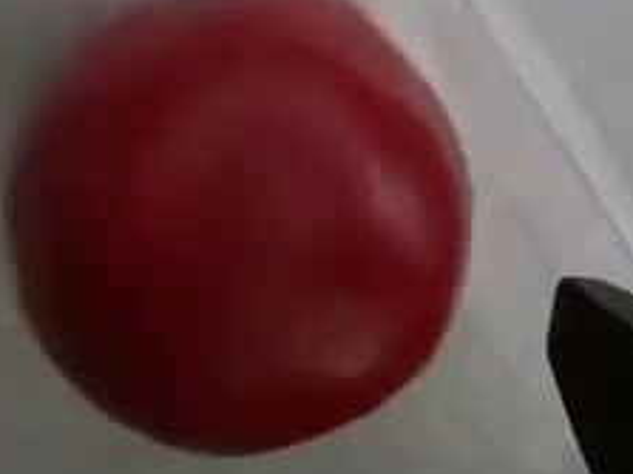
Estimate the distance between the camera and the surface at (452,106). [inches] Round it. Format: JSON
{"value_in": 7}
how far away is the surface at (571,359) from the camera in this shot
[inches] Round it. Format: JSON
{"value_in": 4}
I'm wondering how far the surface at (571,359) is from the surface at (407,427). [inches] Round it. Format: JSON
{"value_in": 4}
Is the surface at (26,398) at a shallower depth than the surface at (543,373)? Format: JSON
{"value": true}
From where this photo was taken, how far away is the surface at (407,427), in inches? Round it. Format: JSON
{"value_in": 8}
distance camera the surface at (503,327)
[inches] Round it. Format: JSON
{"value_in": 8}
